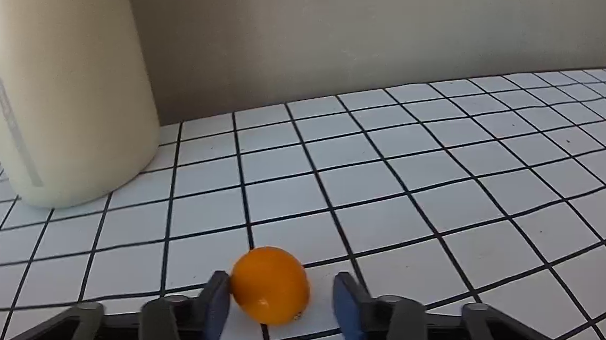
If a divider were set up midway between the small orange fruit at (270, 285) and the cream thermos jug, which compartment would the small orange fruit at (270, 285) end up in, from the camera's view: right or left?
right

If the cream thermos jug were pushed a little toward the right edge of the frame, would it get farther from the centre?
no

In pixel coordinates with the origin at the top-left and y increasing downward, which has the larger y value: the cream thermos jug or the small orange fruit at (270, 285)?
the small orange fruit

